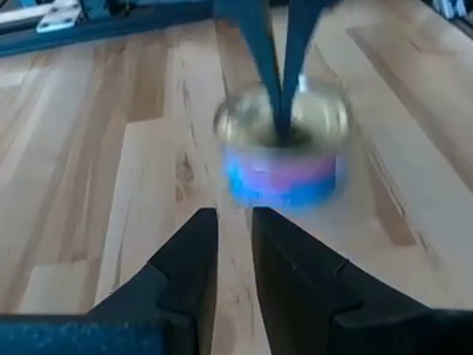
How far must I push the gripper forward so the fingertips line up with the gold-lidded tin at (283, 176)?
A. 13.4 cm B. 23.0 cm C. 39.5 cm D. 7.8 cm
A
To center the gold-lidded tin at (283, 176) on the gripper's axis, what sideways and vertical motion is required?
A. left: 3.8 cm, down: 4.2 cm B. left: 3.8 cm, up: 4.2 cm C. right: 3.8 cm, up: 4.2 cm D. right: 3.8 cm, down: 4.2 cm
D
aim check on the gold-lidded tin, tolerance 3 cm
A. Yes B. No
B
